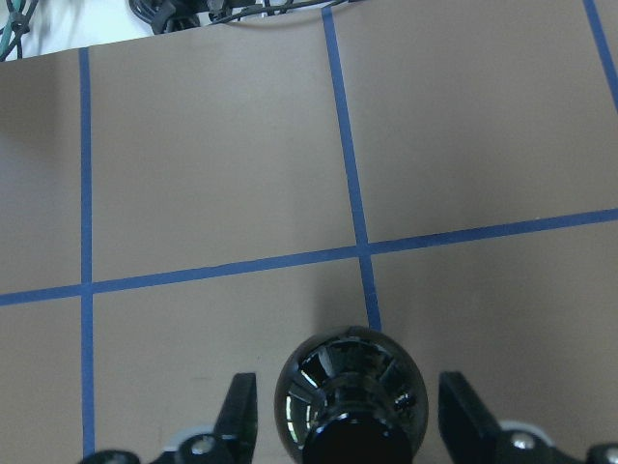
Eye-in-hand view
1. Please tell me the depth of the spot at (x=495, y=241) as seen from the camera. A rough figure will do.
approximately 37 centimetres
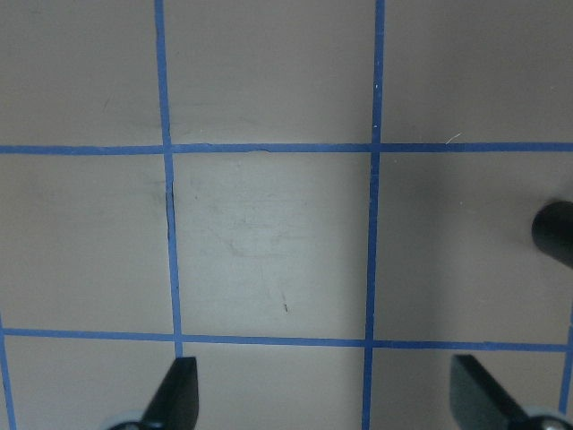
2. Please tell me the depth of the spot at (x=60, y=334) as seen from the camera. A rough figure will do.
approximately 54 centimetres
